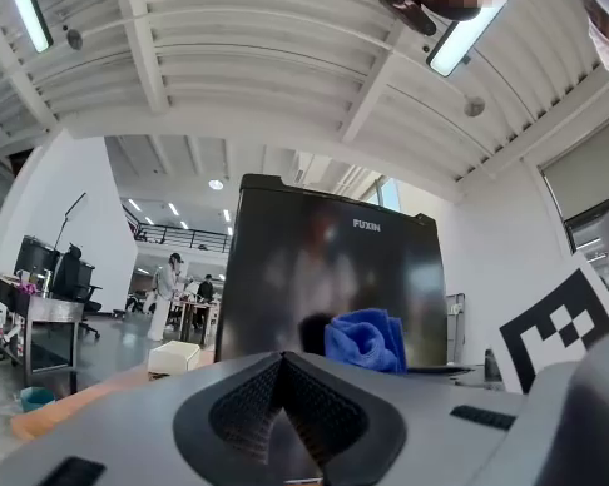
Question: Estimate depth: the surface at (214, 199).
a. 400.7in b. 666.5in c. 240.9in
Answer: c

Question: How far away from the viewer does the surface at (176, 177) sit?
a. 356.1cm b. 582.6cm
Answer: b

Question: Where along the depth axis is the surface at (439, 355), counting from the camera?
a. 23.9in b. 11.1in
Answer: b

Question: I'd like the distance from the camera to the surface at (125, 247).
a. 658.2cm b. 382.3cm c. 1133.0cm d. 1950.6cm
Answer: b

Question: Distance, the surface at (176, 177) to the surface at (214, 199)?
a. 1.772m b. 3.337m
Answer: a

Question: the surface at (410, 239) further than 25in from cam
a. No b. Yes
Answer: a

